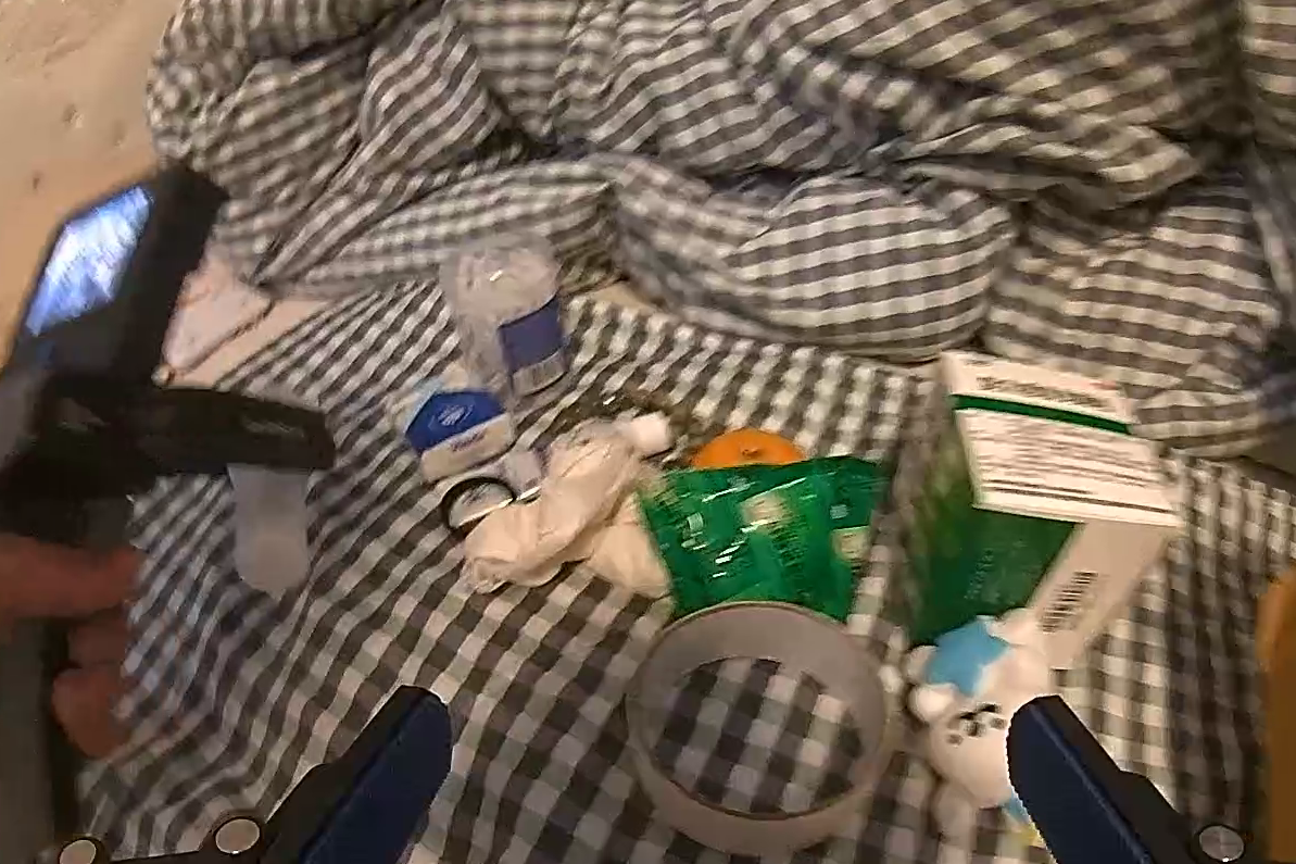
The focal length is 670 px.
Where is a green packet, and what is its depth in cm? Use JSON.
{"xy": [760, 529], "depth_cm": 23.9}
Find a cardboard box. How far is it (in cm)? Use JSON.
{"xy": [1044, 510], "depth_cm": 18.1}
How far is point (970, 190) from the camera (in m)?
0.325
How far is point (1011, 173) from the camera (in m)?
0.302
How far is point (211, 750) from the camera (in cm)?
19.2
